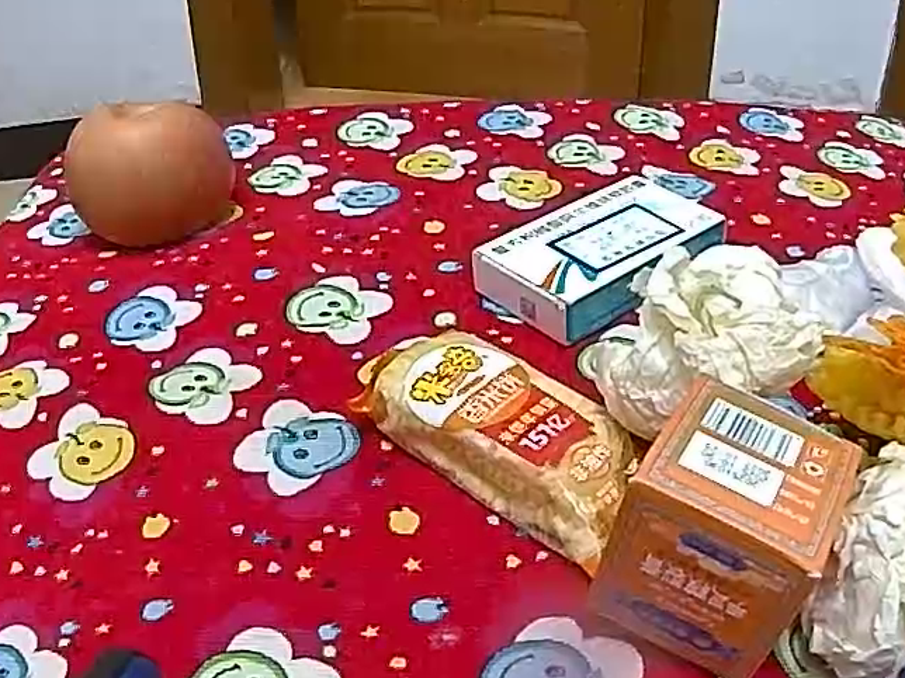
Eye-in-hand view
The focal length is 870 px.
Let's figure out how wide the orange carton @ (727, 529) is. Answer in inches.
I'd estimate 1.7in.
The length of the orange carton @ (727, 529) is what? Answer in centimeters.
It comes to about 6.2cm.
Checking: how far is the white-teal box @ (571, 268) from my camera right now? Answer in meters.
0.300m, roughly.
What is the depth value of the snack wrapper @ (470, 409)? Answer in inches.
It's 9.6in away.
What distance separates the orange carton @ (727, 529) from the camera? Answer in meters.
I'd say 0.170m.
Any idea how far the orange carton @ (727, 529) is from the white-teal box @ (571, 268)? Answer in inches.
That's roughly 6.0in.
